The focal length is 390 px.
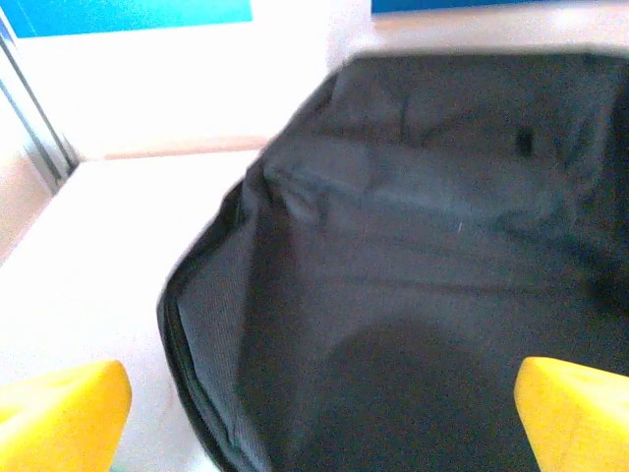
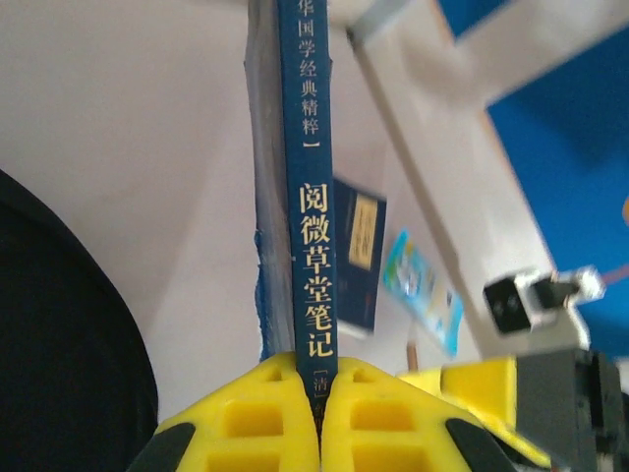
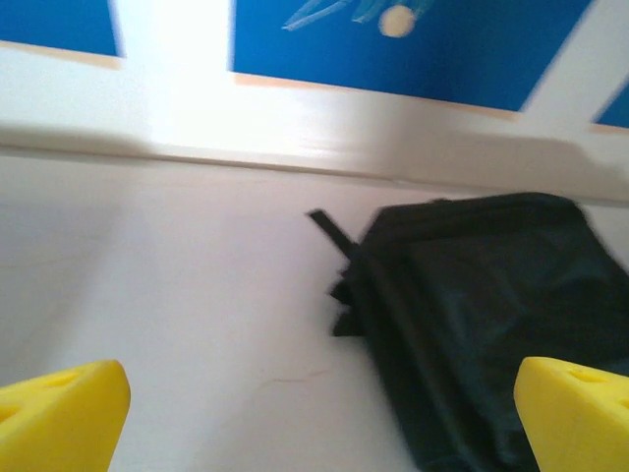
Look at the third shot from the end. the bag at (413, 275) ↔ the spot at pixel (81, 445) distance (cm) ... 20.1
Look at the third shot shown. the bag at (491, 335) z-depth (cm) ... 31.4
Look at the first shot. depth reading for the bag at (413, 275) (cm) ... 24.5
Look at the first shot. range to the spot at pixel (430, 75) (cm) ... 32.8
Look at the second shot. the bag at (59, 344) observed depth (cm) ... 21.3
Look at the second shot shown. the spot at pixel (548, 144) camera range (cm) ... 54.7
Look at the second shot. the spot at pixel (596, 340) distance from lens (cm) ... 55.8
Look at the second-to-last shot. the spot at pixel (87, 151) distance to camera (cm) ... 31.7
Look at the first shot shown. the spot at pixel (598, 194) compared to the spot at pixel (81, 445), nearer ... spot at pixel (81, 445)
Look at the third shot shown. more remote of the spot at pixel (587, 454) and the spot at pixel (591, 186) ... spot at pixel (591, 186)
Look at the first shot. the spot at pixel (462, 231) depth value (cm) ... 25.2
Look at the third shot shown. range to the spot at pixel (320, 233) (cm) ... 50.0
